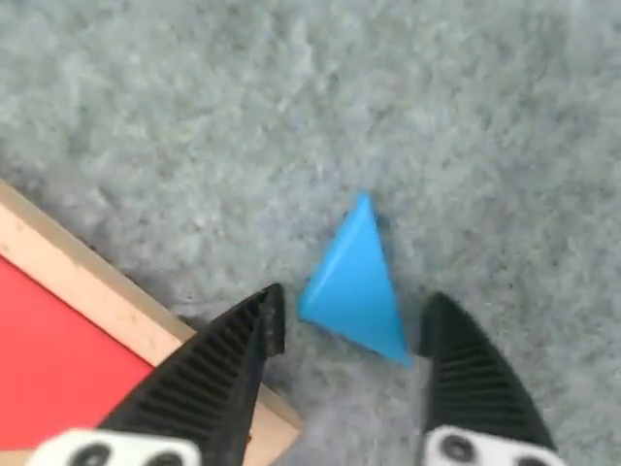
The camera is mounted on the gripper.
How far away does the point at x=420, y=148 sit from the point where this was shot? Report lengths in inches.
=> 4.7in.
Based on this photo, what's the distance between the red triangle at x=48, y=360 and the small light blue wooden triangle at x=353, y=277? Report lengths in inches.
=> 3.2in.
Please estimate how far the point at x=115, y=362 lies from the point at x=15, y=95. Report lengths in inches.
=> 2.7in.
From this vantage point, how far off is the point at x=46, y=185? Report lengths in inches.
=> 4.3in.
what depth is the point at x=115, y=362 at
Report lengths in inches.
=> 4.5in.
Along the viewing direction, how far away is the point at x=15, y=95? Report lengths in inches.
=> 4.1in.
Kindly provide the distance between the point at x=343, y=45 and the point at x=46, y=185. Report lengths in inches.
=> 3.2in.
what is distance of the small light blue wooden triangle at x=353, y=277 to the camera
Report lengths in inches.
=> 4.8in.
